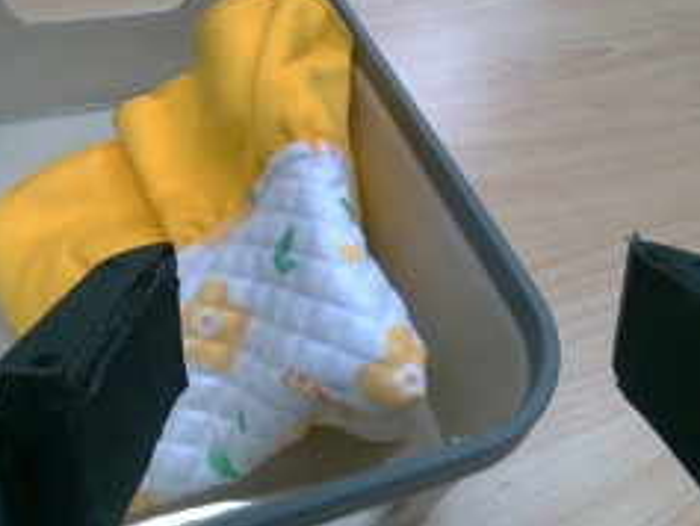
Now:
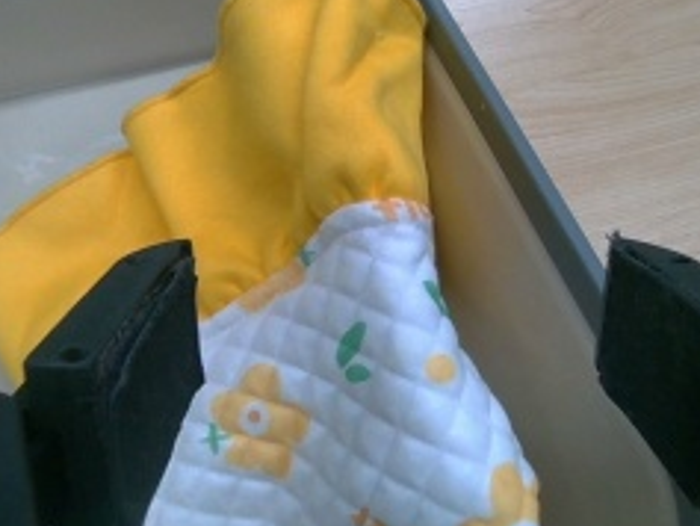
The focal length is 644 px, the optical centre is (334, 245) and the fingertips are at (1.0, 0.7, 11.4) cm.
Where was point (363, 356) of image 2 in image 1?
[292, 253]
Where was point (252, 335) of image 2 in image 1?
[208, 262]
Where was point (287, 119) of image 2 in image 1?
[243, 94]
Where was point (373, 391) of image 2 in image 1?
[299, 276]
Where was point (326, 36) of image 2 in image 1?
[274, 36]
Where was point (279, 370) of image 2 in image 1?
[228, 283]
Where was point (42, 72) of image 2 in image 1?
[47, 96]
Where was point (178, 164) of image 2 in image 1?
[157, 144]
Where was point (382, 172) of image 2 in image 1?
[311, 122]
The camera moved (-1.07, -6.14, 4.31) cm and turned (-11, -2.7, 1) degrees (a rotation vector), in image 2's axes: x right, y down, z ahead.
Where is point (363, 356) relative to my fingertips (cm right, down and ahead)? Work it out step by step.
Same point in image 1: (292, 253)
Lens distortion: small
Corrected for the turn = (292, 253) rotated by (11, 2.7, -1) degrees = (321, 129)
Disparity in y = 129 − 356 = -227 px
Pixels from centre = 129 − 245 = -116 px
Depth = (focal length × move down − pixels from centre × move ahead) / disparity = (644 × (-6.14) − (-116) × 4.31) / (-227) = (-3954.16 − (-499.96)) / (-227) = -3454.2 / (-227) = 15.2 cm
Right of the camera = (x − centre x) × depth / focal length = (363 − 334) × 15.2 / 644 = 0.7 cm
Down from the camera = (y − centre y) × depth / focal length = (356 − 245) × 15.2 / 644 = 2.6 cm
From the fingertips = (right, down, depth) − fingertips = (0.7, 2.6, 15.2) − (1.0, 0.7, 11.4) = (-0.3, 1.9, 3.8) cm
Is that point where the fingertips would close? no
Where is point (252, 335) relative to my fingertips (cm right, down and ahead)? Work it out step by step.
Same point in image 1: (208, 262)
Lens distortion: small
Corrected for the turn = (208, 262) rotated by (11, 2.7, -1) degrees = (237, 140)
Disparity in y = 140 − 335 = -195 px
Pixels from centre = 140 − 245 = -105 px
Depth = (focal length × move down − pixels from centre × move ahead) / disparity = (644 × (-6.14) − (-105) × 4.31) / (-195) = (-3954.16 − (-452.55)) / (-195) = -3501.61 / (-195) = 18.0 cm
Right of the camera = (x − centre x) × depth / focal length = (252 − 334) × 18.0 / 644 = -2.3 cm
Down from the camera = (y − centre y) × depth / focal length = (335 − 245) × 18.0 / 644 = 2.5 cm
From the fingertips = (right, down, depth) − fingertips = (-2.3, 2.5, 18.0) − (1.0, 0.7, 11.4) = (-3.3, 1.8, 6.6) cm
Is that point where the fingertips would close? no
